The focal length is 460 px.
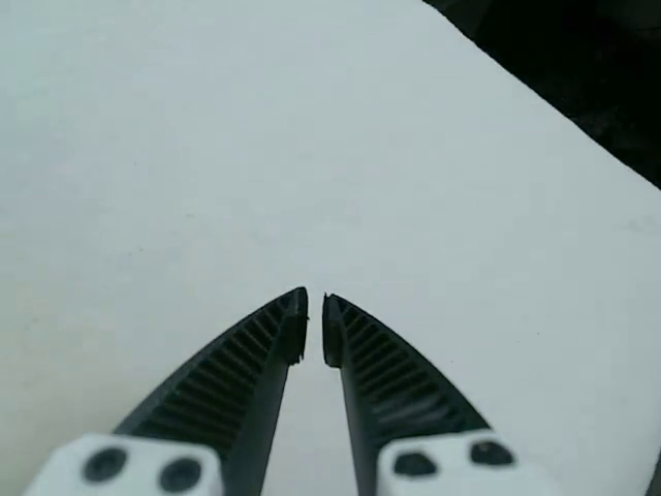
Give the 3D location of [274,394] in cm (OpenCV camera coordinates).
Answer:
(-1.6, 3.5, 11.3)

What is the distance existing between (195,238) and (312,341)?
0.080m

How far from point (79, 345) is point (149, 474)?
0.499 ft

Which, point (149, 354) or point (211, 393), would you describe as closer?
point (211, 393)

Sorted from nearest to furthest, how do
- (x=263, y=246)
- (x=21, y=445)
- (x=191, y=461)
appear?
(x=191, y=461)
(x=21, y=445)
(x=263, y=246)

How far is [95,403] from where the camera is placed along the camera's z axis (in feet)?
0.618

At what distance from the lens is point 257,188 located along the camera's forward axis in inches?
10.43

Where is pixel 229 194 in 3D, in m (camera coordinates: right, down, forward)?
(-0.060, -0.030, 0.258)

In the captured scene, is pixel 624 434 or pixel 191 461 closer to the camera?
pixel 191 461

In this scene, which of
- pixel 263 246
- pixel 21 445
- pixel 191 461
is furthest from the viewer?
pixel 263 246

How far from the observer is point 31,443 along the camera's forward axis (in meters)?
0.175

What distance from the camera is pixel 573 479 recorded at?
0.764 ft

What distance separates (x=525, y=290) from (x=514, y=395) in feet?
0.215

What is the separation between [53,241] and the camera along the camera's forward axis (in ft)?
0.718

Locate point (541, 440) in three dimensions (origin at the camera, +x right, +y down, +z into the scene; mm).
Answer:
(103, 98, 237)

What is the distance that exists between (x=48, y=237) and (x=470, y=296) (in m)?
0.220

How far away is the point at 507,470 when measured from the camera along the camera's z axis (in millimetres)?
72

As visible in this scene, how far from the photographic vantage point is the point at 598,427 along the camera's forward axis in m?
0.254

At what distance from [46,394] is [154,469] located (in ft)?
0.482

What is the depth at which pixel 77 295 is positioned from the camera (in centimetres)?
20.9

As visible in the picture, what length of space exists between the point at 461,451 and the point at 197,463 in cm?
4.2

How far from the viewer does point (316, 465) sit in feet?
0.647
